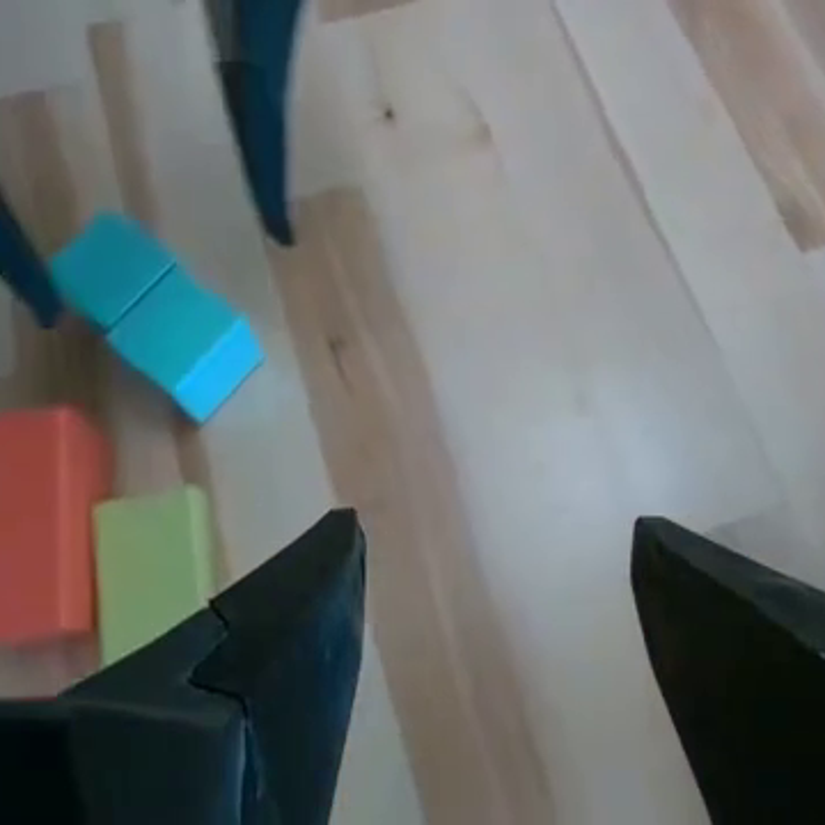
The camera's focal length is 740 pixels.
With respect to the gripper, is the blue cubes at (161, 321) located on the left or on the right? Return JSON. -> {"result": "left"}
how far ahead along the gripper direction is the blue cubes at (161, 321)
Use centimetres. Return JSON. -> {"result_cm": 11.3}
